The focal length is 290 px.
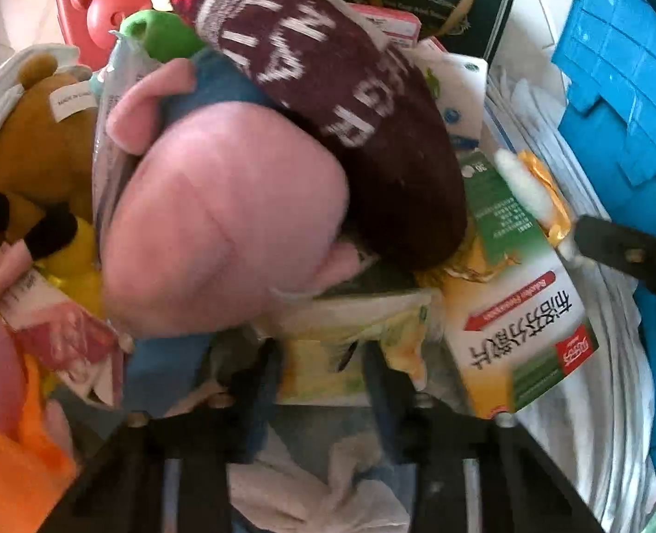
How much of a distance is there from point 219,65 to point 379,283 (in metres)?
0.125

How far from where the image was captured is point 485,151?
0.596 feet

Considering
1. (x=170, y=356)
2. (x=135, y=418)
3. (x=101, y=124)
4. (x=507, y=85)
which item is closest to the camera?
(x=135, y=418)

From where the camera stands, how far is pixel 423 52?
143mm

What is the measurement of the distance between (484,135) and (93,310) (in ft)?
0.867

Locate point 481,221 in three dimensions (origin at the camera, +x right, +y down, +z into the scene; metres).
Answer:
(0.082, -0.024, 0.134)

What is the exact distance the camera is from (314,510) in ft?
0.277

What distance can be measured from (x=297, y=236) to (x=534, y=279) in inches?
4.46

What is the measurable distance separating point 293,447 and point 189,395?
5.1 cm

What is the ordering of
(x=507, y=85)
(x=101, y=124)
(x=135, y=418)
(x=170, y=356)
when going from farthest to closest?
(x=507, y=85) → (x=170, y=356) → (x=101, y=124) → (x=135, y=418)

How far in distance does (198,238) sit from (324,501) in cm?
11.0

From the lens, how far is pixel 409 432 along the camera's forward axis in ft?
0.226

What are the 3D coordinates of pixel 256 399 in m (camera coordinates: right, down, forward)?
(-0.021, 0.040, 0.077)

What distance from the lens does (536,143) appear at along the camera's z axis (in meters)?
0.227

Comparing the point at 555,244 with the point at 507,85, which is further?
the point at 507,85

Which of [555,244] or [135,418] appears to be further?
[555,244]

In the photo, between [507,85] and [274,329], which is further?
[507,85]

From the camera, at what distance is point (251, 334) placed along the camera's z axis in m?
0.124

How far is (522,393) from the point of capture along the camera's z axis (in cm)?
9.5

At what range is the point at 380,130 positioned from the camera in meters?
0.094

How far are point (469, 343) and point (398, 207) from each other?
0.223ft

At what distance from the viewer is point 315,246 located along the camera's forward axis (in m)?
0.101

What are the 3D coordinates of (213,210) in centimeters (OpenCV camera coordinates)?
(-3.2, -1.6, 7.5)
